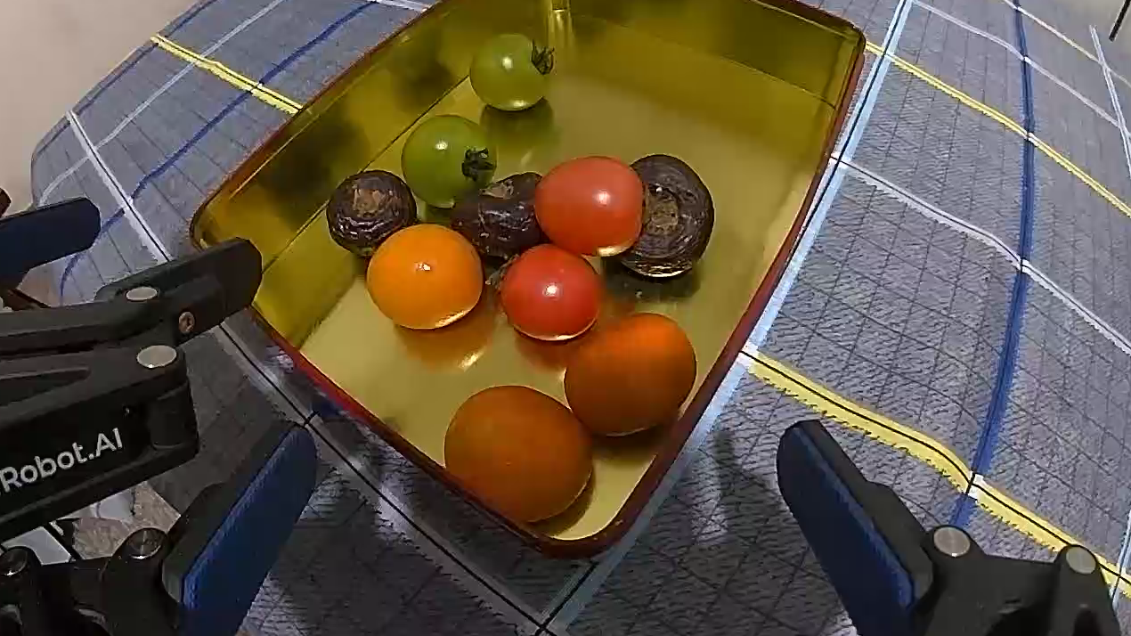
Input: What's the actual width across the red tomato @ [591, 198] in millimetres? No need to be exact. Digits only.
Output: 33
Input: What's the actual width across the orange @ [516, 447] in millimetres? No need to be exact. Digits only.
Output: 38
Input: Depth of the red tomato @ [591, 198] from the viewer in millimetres? No need to be exact. Digits only.
Output: 157
